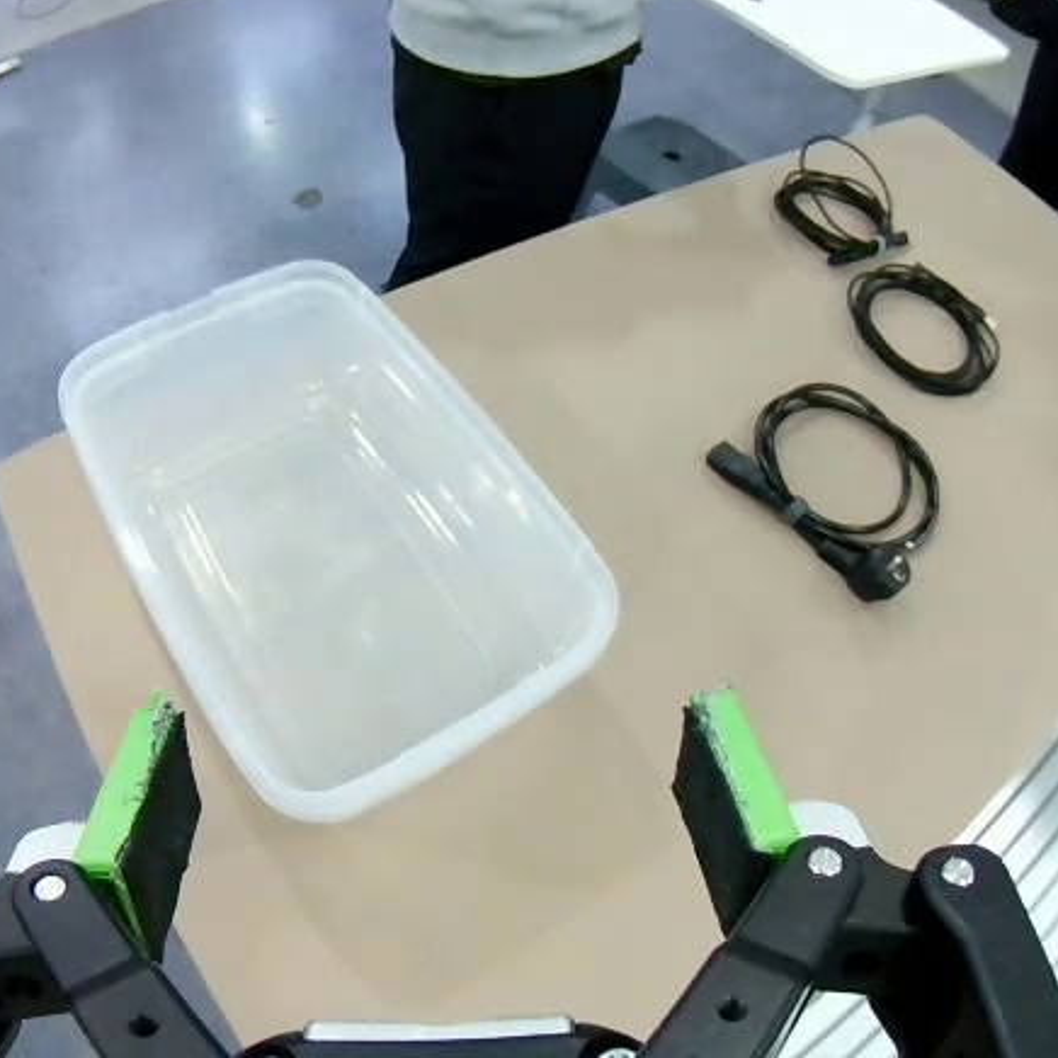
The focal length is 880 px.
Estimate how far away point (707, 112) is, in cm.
238.3
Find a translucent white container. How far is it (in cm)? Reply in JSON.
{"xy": [372, 590], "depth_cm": 56.2}
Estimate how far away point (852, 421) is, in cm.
66.4
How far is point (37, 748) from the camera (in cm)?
137.5
